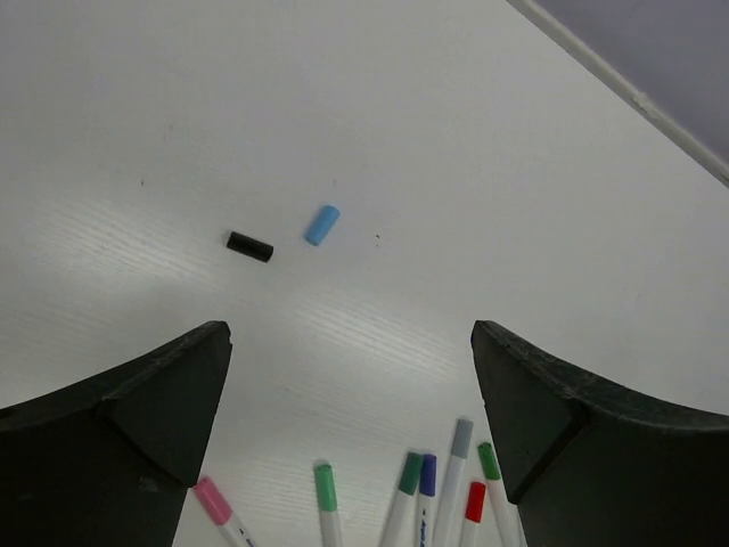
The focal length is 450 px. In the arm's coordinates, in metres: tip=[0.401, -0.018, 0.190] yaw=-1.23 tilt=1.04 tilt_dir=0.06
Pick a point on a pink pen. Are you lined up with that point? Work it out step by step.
Pink pen: at (206, 490)
Going straight down, the gripper lands at: (251, 324)
Offset right in the picture ≈ -0.028 m
Offset up in the picture ≈ -0.108 m
Picture right, in the arm's axes = (cos(yaw), sin(yaw)) = (cos(-1.23), sin(-1.23)) = (0.334, -0.942)
Picture up, in the arm's axes = (-sin(yaw), cos(yaw)) = (0.942, 0.334)
Move = offset right · picture right + offset up · picture up = -0.028 · (0.334, -0.942) + (-0.108) · (0.942, 0.334) = (-0.111, -0.010) m
Goal = tip + move = (0.401, -0.018) + (-0.111, -0.010) = (0.290, -0.028) m
Distance to move = √((-0.111)² + (-0.010)²) = 0.111 m
Lined up (within 0.02 m)? 0.111 ≥ 0.02, so no
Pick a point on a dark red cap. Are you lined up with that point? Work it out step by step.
Dark red cap: at (474, 509)
Going straight down, the gripper lands at: (251, 324)
Offset right in the picture ≈ 0.189 m
Offset up in the picture ≈ -0.159 m
Picture right, in the arm's axes = (cos(yaw), sin(yaw)) = (cos(-1.23), sin(-1.23)) = (0.334, -0.942)
Picture up, in the arm's axes = (-sin(yaw), cos(yaw)) = (0.942, 0.334)
Move = offset right · picture right + offset up · picture up = 0.189 · (0.334, -0.942) + (-0.159) · (0.942, 0.334) = (-0.087, -0.231) m
Goal = tip + move = (0.401, -0.018) + (-0.087, -0.231) = (0.314, -0.249) m
Distance to move = √((-0.087)² + (-0.231)²) = 0.247 m
Lined up (within 0.02 m)? 0.247 ≥ 0.02, so no
